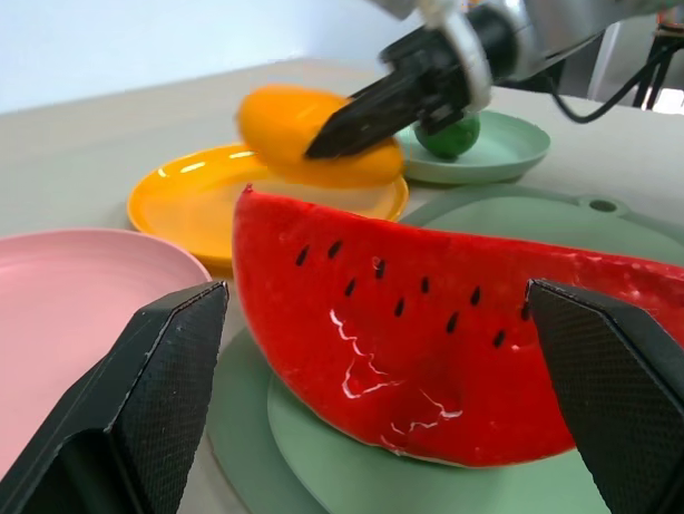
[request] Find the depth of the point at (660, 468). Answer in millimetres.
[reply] The point at (660, 468) sits about 61 millimetres away.
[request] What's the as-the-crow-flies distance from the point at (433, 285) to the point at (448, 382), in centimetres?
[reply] roughly 3.1 centimetres
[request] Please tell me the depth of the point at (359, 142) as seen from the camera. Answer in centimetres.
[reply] Roughly 26.6 centimetres.
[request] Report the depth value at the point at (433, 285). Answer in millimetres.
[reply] Close to 138 millimetres.
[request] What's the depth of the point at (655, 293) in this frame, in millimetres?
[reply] About 115 millimetres from the camera.
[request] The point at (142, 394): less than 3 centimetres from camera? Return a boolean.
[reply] false
